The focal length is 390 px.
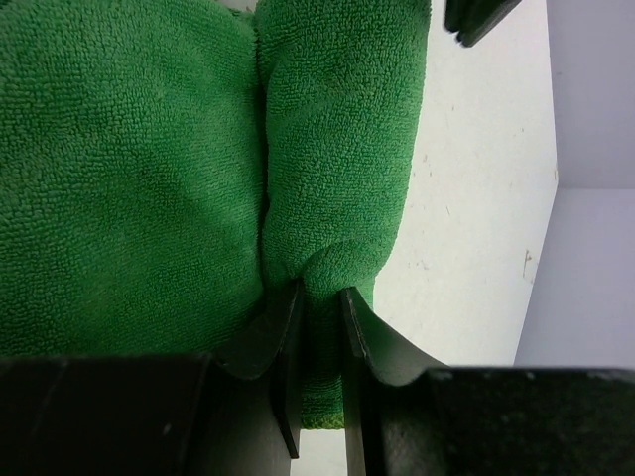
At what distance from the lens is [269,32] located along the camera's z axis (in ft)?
0.44

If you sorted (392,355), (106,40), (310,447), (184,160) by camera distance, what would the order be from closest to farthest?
(392,355) < (106,40) < (184,160) < (310,447)

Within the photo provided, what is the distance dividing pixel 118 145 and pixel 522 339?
28.08 inches

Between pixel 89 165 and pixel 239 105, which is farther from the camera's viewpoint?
pixel 239 105

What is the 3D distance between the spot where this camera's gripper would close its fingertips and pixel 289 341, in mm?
59

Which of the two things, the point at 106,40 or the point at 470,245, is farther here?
the point at 470,245

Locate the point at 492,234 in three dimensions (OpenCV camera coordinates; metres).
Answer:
(0.190, -0.011, 0.442)

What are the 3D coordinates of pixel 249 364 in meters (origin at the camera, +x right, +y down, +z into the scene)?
(-0.014, 0.023, 0.073)

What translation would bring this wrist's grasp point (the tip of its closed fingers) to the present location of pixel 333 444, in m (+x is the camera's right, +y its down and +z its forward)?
(0.006, 0.100, 0.079)

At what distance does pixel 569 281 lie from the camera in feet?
2.26

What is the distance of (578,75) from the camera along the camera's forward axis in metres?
0.60

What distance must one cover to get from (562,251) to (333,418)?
740 mm

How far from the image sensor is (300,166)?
0.13 metres

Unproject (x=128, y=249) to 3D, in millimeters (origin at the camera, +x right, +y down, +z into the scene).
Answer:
(-57, 1, 113)

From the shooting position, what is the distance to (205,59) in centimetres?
12.6

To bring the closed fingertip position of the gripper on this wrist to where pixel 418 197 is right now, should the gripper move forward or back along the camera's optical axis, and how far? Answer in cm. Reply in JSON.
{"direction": "forward", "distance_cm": 13.2}

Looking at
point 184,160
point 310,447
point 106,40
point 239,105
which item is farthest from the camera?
point 310,447

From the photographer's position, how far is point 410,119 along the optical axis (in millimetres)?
137

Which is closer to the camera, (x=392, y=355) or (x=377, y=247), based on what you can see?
(x=392, y=355)

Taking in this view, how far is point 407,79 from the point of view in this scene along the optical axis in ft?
0.43

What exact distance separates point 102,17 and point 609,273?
797 mm

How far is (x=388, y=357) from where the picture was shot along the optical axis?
3.07 inches

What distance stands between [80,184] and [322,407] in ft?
0.33

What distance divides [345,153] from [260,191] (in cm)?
4.0

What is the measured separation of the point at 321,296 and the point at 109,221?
0.227 feet

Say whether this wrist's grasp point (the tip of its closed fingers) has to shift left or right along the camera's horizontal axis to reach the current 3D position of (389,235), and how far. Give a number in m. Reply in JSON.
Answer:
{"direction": "right", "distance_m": 0.025}

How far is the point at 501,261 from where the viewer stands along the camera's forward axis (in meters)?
0.49
